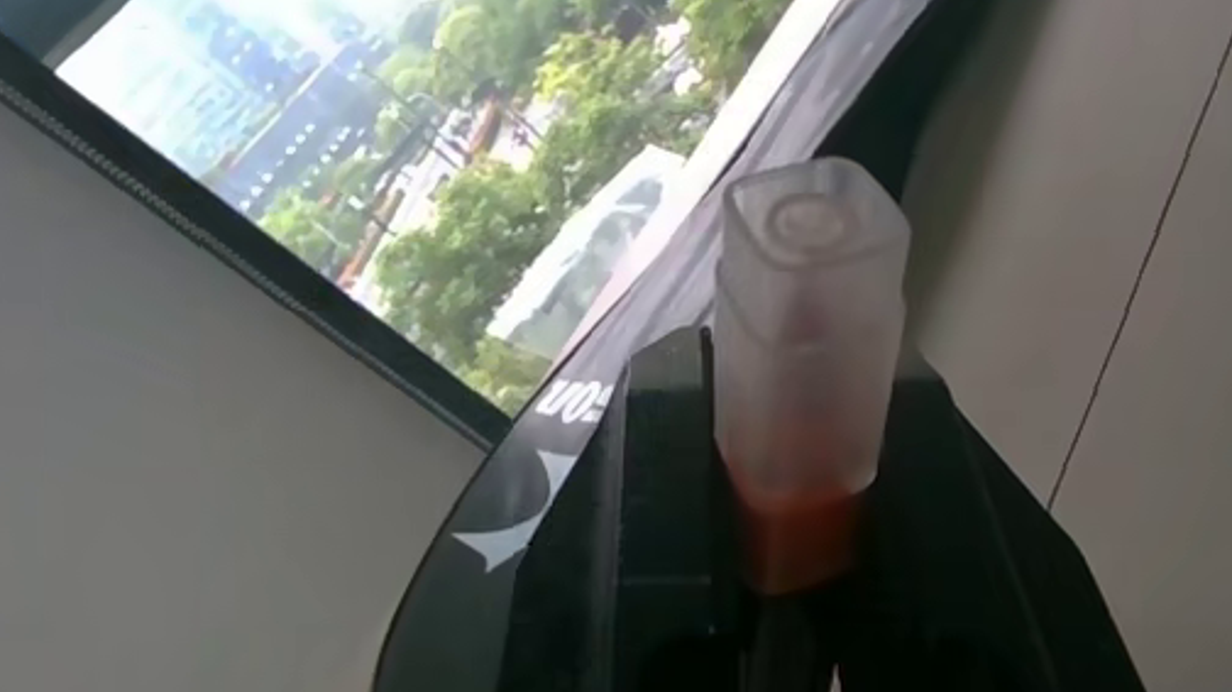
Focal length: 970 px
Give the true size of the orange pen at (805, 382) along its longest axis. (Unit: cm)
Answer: Along its longest axis, the orange pen at (805, 382) measures 3.0cm.
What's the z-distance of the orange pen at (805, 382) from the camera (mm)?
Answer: The camera sees the orange pen at (805, 382) at a depth of 63mm.
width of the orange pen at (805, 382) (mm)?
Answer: To grasp the orange pen at (805, 382), the gripper must open about 12mm.
